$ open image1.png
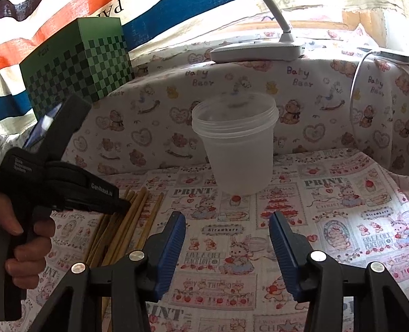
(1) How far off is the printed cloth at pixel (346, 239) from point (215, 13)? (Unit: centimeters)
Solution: ~38.2 cm
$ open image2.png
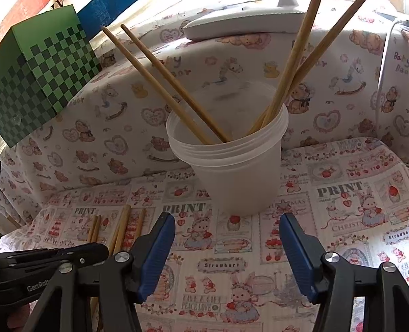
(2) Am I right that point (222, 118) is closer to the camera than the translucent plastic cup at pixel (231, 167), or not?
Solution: no
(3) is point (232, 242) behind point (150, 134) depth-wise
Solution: no
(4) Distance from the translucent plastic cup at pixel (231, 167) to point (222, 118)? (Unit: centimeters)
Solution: ~8.9 cm
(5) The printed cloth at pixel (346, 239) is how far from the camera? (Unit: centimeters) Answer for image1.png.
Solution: ~15.7 cm
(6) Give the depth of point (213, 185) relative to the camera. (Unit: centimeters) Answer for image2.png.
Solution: ~16.9 cm
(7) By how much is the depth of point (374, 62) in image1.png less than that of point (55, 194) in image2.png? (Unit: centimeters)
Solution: 14.9 cm
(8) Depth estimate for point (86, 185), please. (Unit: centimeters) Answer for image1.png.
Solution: ~15.3 cm
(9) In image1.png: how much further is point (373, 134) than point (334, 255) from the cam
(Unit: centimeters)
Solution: ~10.3 cm
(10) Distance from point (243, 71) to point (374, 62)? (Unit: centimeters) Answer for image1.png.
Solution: ~19.8 cm
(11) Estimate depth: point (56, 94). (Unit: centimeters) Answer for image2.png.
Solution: ~19.4 cm
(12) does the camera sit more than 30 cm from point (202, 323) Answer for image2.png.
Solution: no
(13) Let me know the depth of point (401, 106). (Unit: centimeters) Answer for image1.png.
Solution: ~21.2 cm
